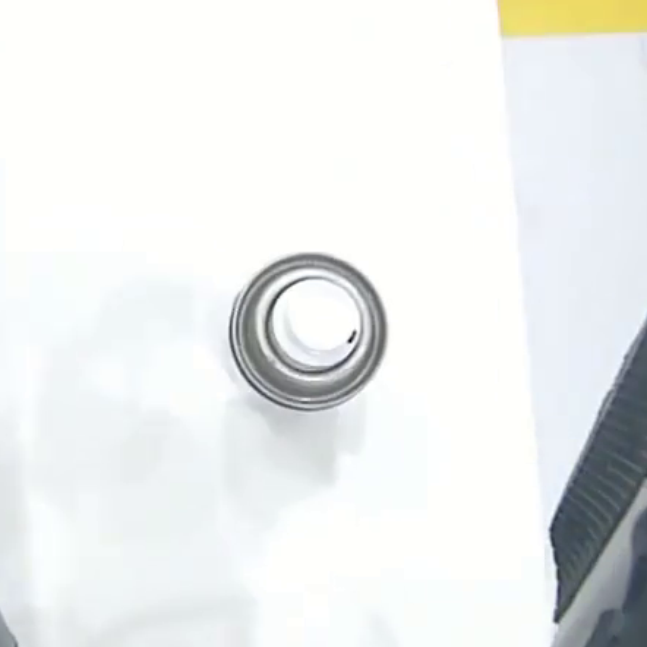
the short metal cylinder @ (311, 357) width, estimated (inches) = 1.7
